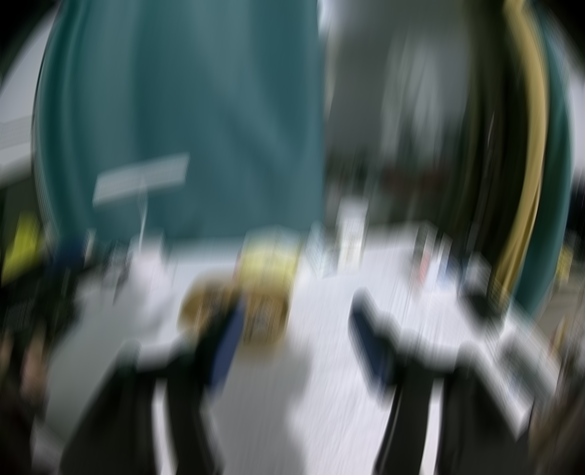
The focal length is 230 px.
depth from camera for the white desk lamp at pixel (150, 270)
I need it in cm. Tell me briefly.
Looks like 43.9 centimeters.
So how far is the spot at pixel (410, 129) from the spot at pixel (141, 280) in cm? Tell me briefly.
It's about 146.0 centimeters.
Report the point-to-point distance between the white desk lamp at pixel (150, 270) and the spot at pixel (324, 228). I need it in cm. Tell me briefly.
Just about 45.0 centimeters.
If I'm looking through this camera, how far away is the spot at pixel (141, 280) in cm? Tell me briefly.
About 42.0 centimeters.
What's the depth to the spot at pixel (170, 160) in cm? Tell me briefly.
The spot at pixel (170, 160) sits about 42.9 centimeters away.
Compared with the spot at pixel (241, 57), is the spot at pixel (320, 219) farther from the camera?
yes
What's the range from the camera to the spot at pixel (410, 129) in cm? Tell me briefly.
Looks like 108.7 centimeters.
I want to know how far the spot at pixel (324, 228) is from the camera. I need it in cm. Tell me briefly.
I'd estimate 58.4 centimeters.
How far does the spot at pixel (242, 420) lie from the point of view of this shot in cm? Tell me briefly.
Roughly 20.0 centimeters.
